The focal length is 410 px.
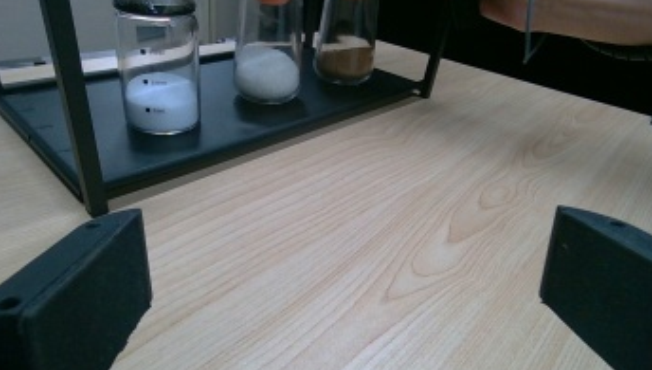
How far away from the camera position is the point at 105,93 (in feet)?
1.365

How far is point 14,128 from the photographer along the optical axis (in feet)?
1.171

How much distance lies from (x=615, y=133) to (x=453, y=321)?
475 millimetres

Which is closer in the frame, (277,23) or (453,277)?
(453,277)

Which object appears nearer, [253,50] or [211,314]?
[211,314]

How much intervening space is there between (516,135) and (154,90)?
0.415m

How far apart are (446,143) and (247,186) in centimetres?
24.1

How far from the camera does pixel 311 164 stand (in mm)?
381

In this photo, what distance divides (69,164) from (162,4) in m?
0.141

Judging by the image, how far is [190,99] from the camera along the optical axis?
36.6cm

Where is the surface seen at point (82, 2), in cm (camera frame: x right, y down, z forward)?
(-87.4, -65.4, 143.6)

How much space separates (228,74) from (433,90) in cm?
30.9

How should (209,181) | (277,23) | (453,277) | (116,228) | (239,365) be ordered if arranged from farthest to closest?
(277,23), (209,181), (453,277), (239,365), (116,228)

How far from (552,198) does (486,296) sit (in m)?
0.174

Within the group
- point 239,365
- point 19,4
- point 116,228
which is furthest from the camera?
point 19,4

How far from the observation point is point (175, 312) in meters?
0.213

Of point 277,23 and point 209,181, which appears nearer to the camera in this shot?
point 209,181

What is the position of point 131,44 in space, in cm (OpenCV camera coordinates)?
(-15.7, -11.3, 32.5)

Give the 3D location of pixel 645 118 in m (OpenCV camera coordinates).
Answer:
(0.479, -0.099, 0.650)

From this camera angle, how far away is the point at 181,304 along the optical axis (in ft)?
0.719

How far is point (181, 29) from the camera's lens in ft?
1.089

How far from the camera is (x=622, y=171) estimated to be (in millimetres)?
463

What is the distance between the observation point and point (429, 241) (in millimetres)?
302
